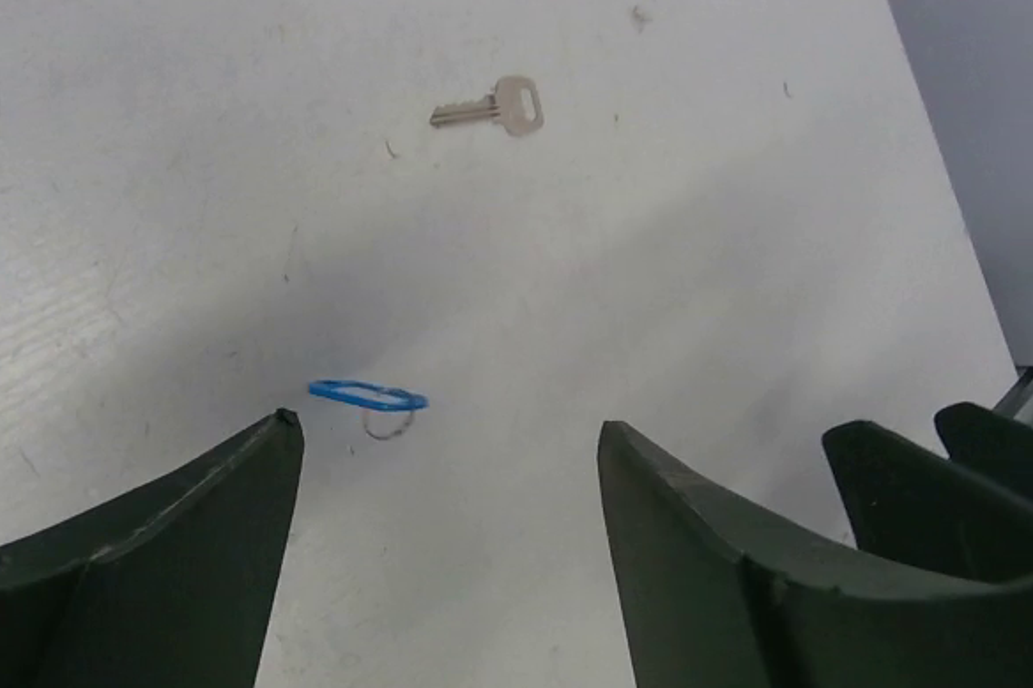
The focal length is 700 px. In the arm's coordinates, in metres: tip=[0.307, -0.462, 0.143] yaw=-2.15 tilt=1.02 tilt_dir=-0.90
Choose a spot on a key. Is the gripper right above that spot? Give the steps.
Key: pixel (490, 107)
Where the gripper would land: (308, 413)
Offset right in the picture ≈ 0.072 m
Offset up in the picture ≈ 0.127 m
Picture right, in the arm's axes = (cos(yaw), sin(yaw)) = (cos(-2.15), sin(-2.15)) = (-0.547, -0.837)
Picture up, in the arm's axes = (-sin(yaw), cos(yaw)) = (0.837, -0.547)
Move = offset right · picture right + offset up · picture up = 0.072 · (-0.547, -0.837) + 0.127 · (0.837, -0.547) = (0.067, -0.130) m
Goal = tip + move = (0.307, -0.462) + (0.067, -0.130) = (0.374, -0.592) m
Length of the move = √(0.067² + (-0.130)²) = 0.146 m
Lined up (within 0.02 m)? 0.146 ≥ 0.02, so no
